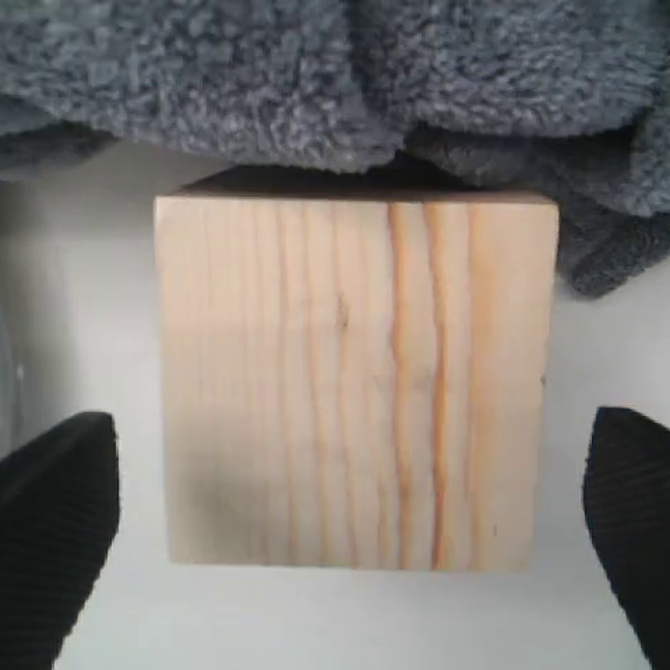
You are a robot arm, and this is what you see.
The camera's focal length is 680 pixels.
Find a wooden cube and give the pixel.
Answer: 358,384
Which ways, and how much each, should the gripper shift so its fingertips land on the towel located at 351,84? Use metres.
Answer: left 0.001m / up 0.066m / forward 0.009m
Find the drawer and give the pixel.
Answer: not in frame
